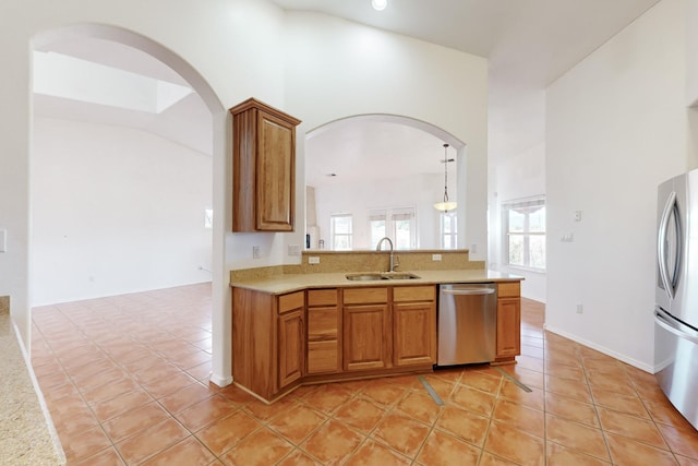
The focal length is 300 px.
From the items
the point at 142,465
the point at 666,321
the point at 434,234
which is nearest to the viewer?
the point at 142,465

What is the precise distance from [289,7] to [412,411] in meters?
3.72

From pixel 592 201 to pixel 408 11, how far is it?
276 cm

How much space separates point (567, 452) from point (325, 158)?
5.71 metres

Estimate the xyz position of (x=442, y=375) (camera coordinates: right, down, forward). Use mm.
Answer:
(813, 1246, 2584)

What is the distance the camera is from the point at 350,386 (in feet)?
7.87

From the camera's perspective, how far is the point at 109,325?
12.7 ft

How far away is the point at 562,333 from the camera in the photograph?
3.58 m

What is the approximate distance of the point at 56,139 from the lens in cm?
505

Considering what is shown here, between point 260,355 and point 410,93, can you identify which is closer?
point 260,355

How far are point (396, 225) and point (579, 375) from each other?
588 cm

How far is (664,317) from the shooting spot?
2.18m

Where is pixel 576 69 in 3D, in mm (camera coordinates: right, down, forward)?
(2624, -1888, 3418)

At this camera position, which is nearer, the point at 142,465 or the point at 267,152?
the point at 142,465

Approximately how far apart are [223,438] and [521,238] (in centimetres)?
615

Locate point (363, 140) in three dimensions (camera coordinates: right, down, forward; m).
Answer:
(0.26, -1.62, 5.17)

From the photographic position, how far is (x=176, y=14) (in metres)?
2.14

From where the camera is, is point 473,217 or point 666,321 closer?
point 666,321

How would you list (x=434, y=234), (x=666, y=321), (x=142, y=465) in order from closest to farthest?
(x=142, y=465) < (x=666, y=321) < (x=434, y=234)

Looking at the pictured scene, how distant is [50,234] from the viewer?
5.03m

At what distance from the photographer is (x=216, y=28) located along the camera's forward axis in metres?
2.39

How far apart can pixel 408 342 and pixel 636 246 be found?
92.1 inches

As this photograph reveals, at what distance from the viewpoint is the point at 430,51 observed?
333 cm
